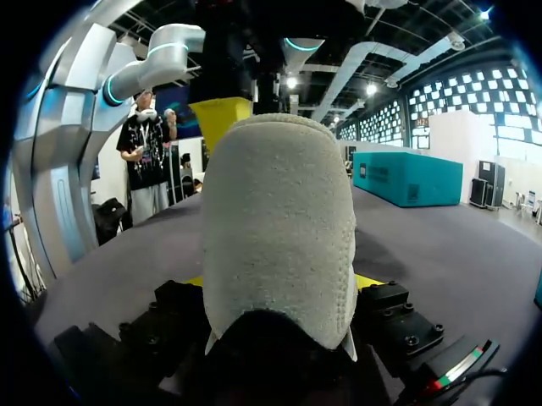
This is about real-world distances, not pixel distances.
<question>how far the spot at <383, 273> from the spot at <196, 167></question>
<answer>approx. 460.2 cm</answer>
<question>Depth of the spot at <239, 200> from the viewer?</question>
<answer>approx. 5.2 cm</answer>
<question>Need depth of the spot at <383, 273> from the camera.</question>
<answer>approx. 15.8 cm</answer>
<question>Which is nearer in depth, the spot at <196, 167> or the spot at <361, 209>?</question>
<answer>the spot at <361, 209></answer>
